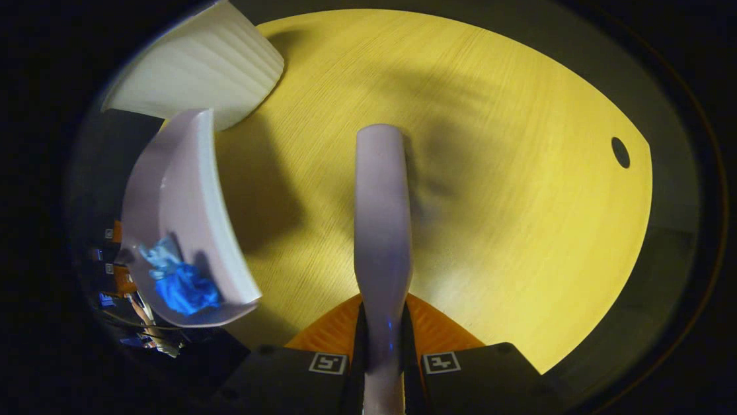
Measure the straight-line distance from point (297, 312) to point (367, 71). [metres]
0.318 metres
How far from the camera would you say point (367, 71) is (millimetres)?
188 millimetres
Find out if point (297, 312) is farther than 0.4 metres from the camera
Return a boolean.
false
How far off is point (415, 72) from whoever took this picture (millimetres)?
179 millimetres
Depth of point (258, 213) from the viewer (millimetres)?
212 millimetres
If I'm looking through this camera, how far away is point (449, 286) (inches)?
7.0 inches
